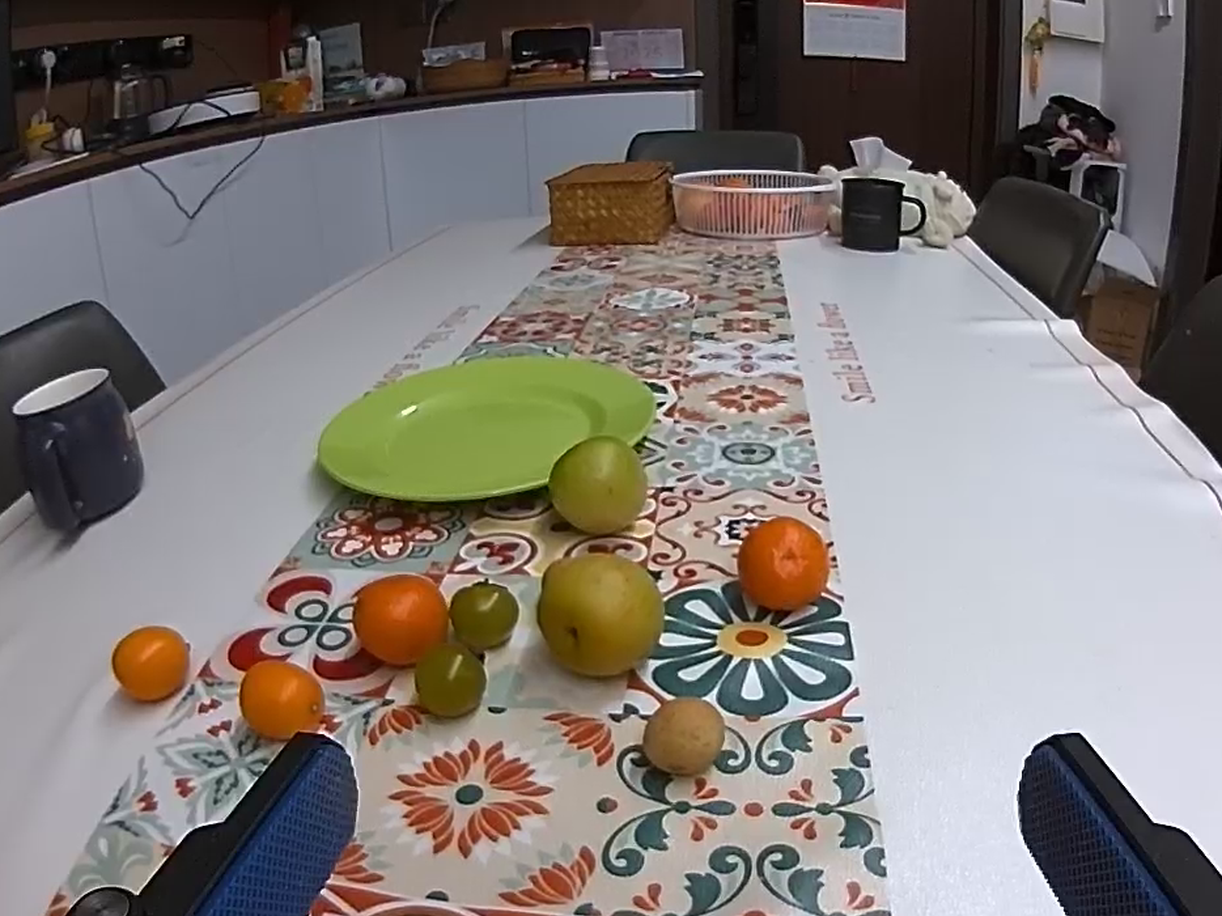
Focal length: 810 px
- To reach the tangerine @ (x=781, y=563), does the green plate @ (x=483, y=427) need to go left or right, judging by the image?
= right
- Is the tangerine too wide for the fingers, given they open to 1.1in? Reply YES or NO.
= YES
- From where the camera sits, is the green plate @ (x=483, y=427) farther or closer than the tangerine?
= farther
